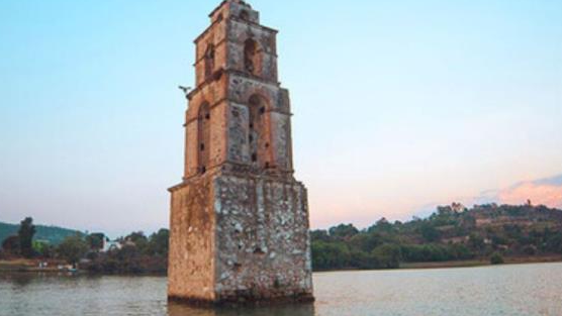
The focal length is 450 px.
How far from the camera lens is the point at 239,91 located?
20729mm

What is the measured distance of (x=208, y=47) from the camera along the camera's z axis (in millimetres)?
23033

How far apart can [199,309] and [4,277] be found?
151ft

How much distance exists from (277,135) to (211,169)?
12.3 ft

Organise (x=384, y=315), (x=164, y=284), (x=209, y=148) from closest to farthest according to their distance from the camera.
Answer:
(x=384, y=315) < (x=209, y=148) < (x=164, y=284)

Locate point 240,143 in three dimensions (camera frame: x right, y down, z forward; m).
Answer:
(-1.97, -0.67, 20.24)

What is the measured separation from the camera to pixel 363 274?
254ft

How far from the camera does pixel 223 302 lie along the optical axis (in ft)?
58.3

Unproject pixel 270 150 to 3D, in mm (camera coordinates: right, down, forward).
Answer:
(-632, -366, 21531)

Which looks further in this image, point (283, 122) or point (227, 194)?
point (283, 122)

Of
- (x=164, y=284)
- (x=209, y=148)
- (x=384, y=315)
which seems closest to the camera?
(x=384, y=315)

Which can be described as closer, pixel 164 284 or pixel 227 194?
pixel 227 194

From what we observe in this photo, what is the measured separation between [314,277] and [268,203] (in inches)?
1968

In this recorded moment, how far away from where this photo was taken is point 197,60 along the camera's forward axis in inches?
936

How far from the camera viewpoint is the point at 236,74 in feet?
68.1

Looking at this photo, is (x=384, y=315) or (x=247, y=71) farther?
(x=247, y=71)

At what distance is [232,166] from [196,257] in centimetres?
427

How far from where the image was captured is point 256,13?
2326 cm

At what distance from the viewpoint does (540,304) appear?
22.9 m

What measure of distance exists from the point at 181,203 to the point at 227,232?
367cm

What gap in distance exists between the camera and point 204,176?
770 inches

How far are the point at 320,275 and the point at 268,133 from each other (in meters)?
58.9

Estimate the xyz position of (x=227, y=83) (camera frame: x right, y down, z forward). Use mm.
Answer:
(-2550, -3482, 20336)
